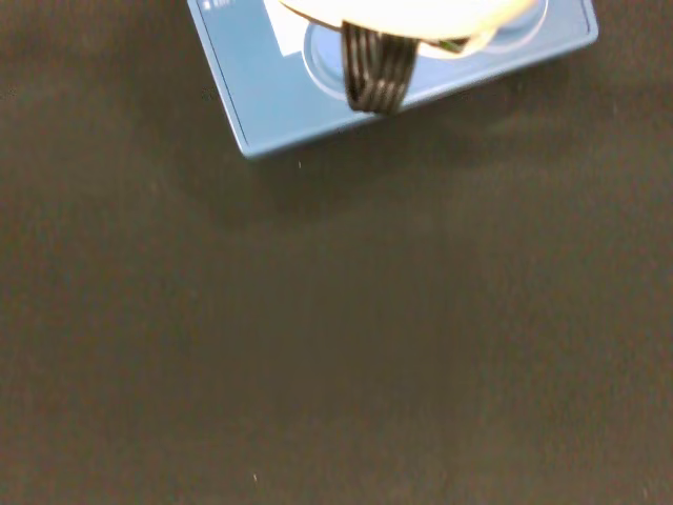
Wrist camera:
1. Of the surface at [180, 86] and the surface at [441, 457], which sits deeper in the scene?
The surface at [180, 86].
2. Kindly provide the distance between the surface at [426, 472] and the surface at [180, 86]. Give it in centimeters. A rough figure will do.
21 cm.
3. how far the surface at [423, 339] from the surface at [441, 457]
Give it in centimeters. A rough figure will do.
5 cm.
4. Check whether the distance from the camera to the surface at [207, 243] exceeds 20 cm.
Yes.
